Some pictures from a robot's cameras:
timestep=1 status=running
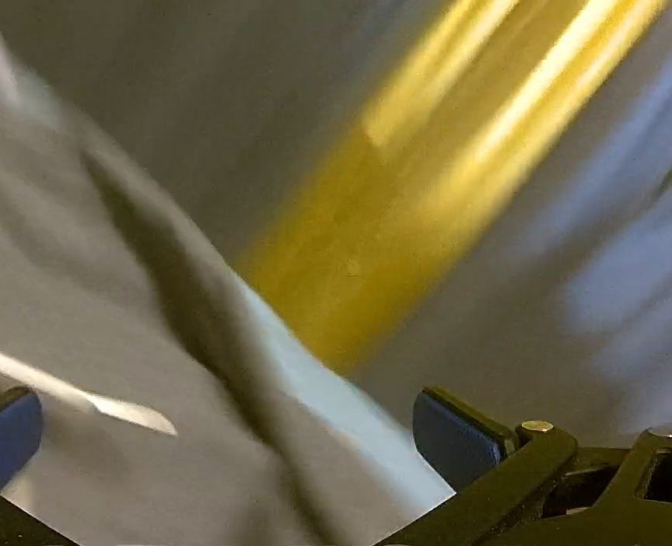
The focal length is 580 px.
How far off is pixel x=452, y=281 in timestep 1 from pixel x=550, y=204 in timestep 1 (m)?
0.210 m

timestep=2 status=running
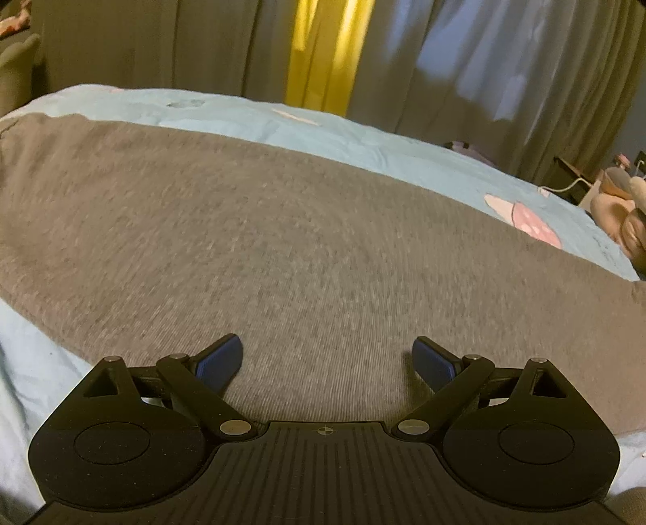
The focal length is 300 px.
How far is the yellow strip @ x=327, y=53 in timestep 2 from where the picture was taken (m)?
0.830 m

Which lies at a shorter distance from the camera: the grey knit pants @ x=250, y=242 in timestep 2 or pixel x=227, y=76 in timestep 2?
The grey knit pants @ x=250, y=242 in timestep 2

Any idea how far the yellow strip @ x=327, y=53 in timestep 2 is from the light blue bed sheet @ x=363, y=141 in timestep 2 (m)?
0.727 m

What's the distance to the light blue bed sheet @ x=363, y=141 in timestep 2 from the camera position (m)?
0.370 m

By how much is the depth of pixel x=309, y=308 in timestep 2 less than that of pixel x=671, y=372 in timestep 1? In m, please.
0.903 m

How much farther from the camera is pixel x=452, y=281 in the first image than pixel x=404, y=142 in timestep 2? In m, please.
0.554 m

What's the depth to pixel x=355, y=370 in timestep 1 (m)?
1.043 m

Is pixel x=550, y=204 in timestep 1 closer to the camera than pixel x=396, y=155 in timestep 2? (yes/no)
No

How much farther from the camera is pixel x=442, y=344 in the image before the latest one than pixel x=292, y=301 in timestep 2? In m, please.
0.844 m

